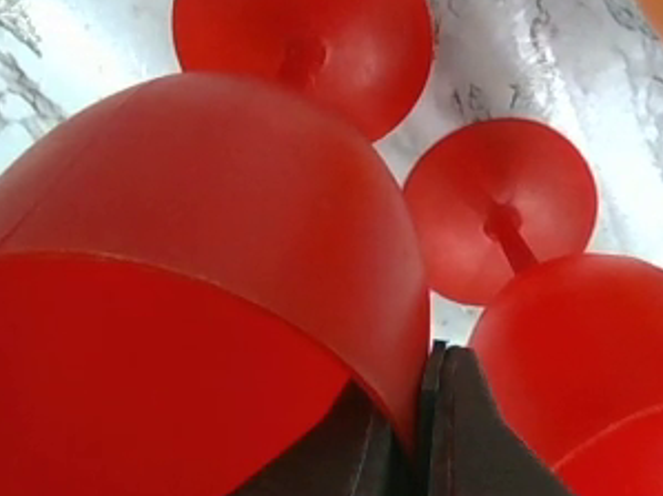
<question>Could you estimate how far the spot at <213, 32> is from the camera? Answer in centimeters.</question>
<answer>roughly 25.3 centimeters</answer>
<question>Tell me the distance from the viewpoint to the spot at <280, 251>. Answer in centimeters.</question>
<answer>roughly 11.1 centimeters</answer>
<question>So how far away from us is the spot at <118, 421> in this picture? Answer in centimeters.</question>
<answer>roughly 16.0 centimeters</answer>
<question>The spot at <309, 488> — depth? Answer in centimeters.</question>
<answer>roughly 8.7 centimeters</answer>
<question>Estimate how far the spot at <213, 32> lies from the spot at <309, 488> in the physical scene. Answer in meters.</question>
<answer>roughly 0.188 meters</answer>
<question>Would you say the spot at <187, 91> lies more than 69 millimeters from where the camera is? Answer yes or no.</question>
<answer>yes</answer>
